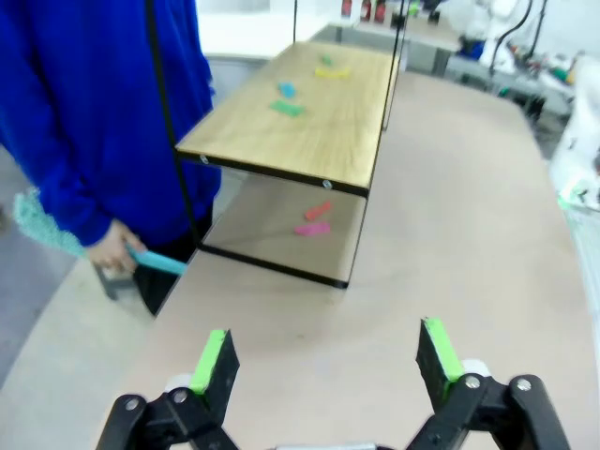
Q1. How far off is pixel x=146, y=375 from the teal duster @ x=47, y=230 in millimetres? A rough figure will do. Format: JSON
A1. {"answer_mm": 370}

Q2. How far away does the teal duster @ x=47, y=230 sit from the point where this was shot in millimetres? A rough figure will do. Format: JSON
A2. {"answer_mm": 493}

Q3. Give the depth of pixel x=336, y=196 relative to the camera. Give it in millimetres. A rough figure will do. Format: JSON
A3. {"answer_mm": 526}

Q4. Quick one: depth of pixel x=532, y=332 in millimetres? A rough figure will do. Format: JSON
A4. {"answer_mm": 369}

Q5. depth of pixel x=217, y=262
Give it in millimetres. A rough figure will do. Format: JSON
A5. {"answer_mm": 435}

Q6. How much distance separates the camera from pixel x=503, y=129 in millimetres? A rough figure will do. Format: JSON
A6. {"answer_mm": 726}

